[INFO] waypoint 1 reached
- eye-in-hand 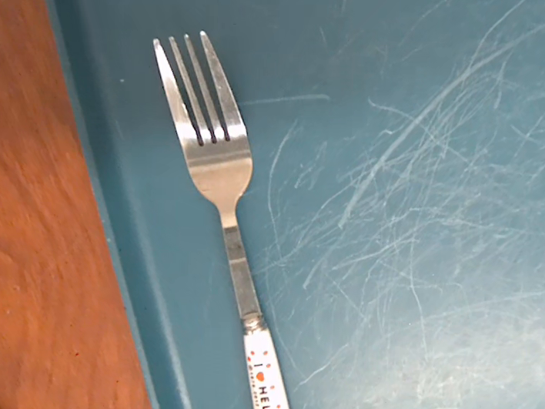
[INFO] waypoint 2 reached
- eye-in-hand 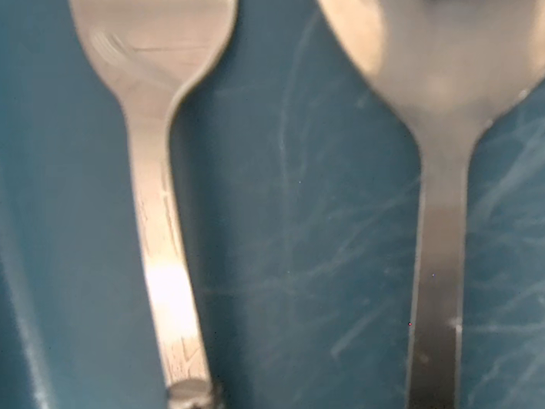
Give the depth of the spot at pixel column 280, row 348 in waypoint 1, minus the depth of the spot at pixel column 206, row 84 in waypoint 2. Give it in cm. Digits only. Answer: 13.1
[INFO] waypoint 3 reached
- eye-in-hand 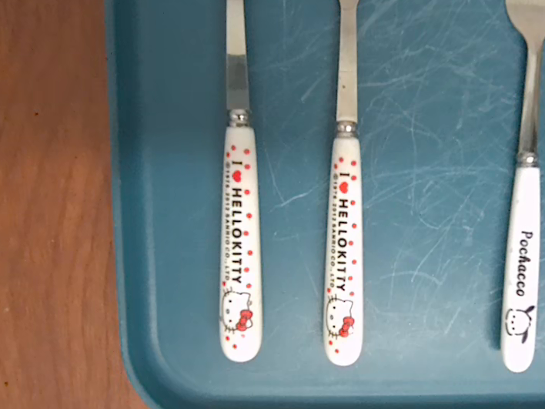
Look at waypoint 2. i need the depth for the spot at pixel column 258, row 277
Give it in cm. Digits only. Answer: 8.3
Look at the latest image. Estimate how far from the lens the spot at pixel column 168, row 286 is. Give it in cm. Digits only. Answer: 20.8
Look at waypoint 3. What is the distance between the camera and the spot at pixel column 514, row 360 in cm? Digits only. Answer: 19.3
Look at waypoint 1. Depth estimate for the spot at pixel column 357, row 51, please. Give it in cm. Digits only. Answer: 18.8
